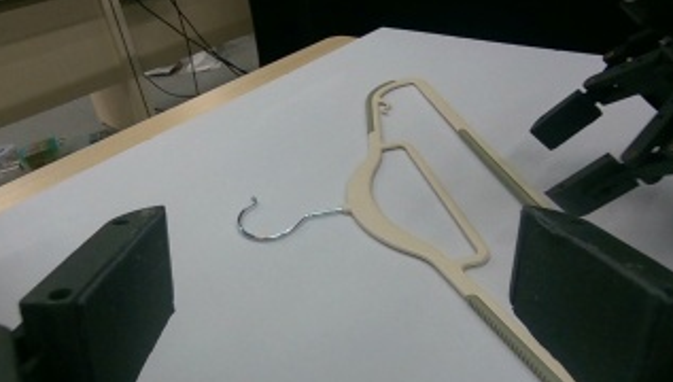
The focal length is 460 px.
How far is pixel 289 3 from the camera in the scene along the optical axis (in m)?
1.478

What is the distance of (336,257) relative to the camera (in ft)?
0.973

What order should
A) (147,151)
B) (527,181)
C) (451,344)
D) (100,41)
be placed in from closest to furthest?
(451,344) → (527,181) → (147,151) → (100,41)

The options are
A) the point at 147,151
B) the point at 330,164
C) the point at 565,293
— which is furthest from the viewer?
the point at 147,151

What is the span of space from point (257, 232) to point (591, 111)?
0.239 m

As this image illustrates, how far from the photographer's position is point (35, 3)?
135.3 centimetres

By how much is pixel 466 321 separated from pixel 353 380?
69 mm

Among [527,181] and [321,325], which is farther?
[527,181]

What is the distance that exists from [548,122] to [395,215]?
12.5cm

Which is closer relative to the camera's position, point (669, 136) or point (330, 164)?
point (669, 136)

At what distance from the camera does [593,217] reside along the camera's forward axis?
0.308 m

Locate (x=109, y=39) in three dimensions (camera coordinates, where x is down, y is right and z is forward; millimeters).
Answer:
(-524, -784, 1543)

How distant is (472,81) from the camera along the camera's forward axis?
0.503 meters

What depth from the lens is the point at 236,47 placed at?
199.9 centimetres

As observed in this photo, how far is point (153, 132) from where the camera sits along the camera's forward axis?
0.519 meters

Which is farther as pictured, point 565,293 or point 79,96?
point 79,96

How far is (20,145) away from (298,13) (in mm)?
1380

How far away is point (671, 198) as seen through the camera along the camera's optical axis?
1.042 feet

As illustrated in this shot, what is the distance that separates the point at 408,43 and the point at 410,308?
456 millimetres

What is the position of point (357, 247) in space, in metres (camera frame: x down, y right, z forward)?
(0.037, 0.013, 0.303)

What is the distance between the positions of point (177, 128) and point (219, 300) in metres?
0.262

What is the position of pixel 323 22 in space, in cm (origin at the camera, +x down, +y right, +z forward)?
(-54.0, -4.3, 148.4)

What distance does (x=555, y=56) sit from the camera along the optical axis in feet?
1.772
